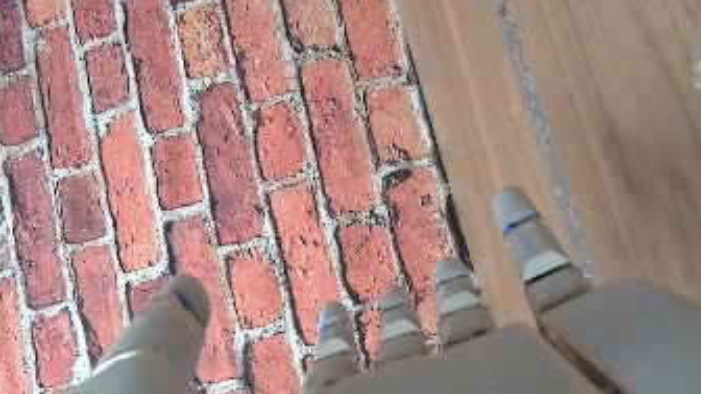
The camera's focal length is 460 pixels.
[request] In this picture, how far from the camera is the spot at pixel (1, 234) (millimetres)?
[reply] approx. 587 mm
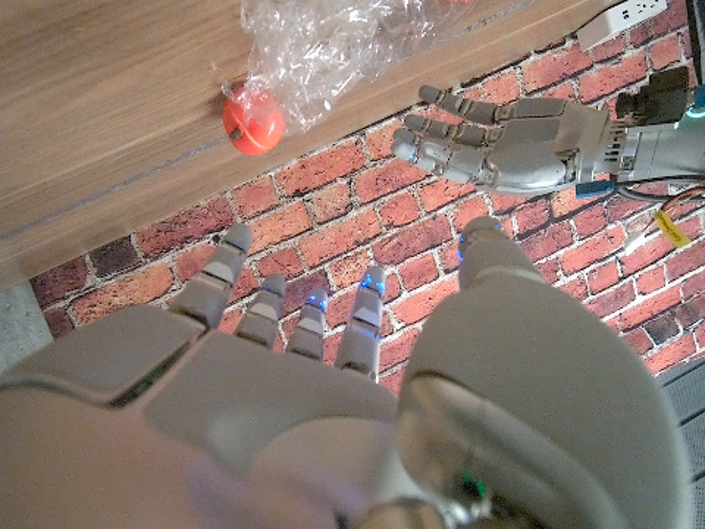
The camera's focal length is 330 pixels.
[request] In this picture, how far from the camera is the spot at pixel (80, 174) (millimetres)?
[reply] approx. 312 mm
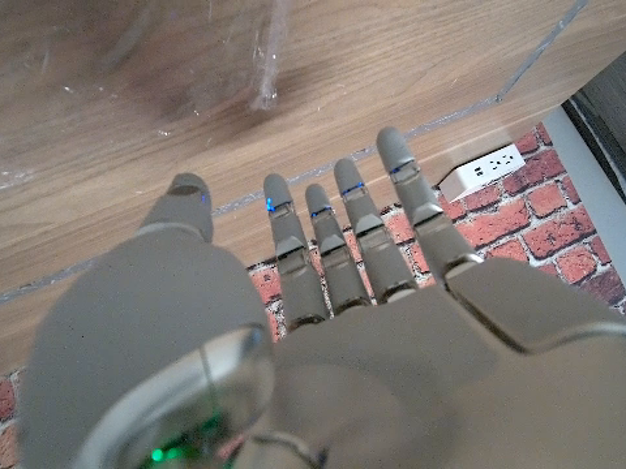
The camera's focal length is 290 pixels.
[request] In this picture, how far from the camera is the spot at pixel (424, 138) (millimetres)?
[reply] approx. 356 mm
